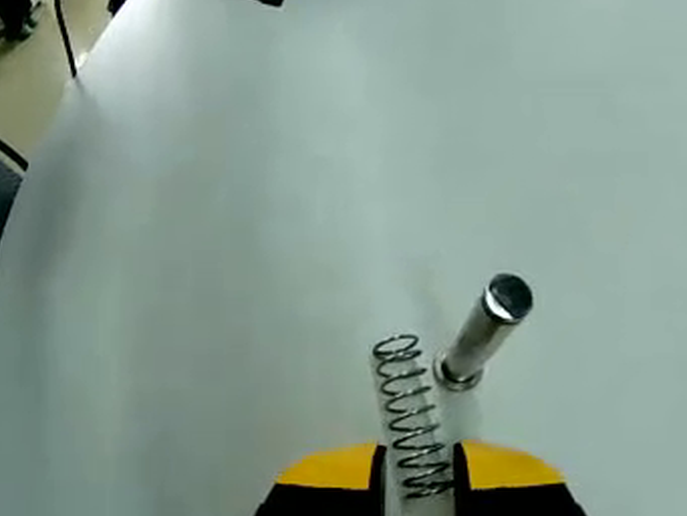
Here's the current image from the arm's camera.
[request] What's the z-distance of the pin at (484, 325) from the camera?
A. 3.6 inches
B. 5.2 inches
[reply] A. 3.6 inches
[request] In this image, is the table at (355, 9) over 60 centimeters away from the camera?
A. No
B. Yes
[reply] A. No
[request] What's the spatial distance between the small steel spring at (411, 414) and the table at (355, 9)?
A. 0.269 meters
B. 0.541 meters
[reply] A. 0.269 meters
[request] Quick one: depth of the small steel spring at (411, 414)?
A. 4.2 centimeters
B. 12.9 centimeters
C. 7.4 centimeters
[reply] B. 12.9 centimeters
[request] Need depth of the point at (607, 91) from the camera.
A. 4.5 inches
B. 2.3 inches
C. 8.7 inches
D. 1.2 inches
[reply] C. 8.7 inches
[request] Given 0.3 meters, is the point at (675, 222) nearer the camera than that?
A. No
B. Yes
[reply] B. Yes
